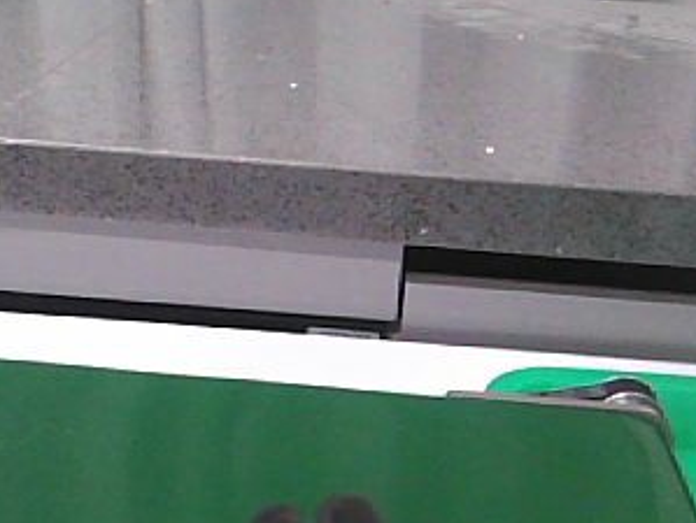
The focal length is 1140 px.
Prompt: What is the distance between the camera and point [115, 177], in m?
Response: It's roughly 0.572m from the lens.

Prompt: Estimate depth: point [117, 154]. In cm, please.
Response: Somewhere near 56.8cm.

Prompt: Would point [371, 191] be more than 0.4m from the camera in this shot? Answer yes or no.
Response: Yes.

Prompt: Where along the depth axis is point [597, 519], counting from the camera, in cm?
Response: Looks like 34.5cm.

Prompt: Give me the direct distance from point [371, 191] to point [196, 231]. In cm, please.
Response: Estimated: 9.3cm.

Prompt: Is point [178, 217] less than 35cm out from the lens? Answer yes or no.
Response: No.

